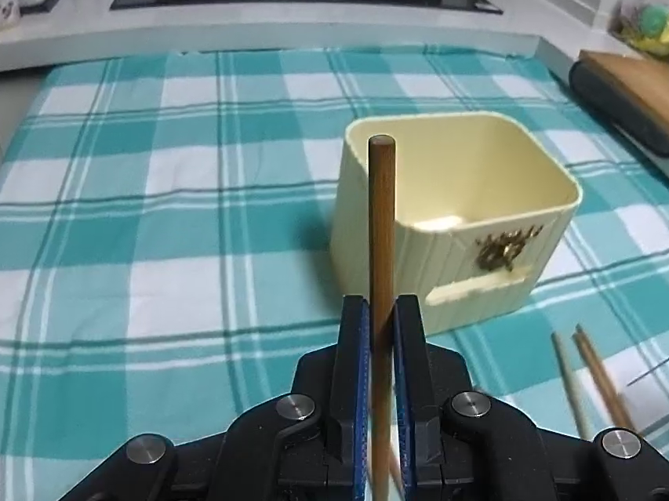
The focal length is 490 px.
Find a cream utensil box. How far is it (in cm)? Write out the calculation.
Position in the image: (486, 204)
Opposite edges: (440, 331), (469, 113)
Span in the image = √((469 - 440)² + (331 - 113)²) = 220 px
True span ≈ 18.7 cm
Depth = focal length · true span / span in the image = 490 · 18.7 / 220 = 41.6 cm
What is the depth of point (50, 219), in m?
0.400
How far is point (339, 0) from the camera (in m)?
0.832
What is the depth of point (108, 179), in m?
0.459
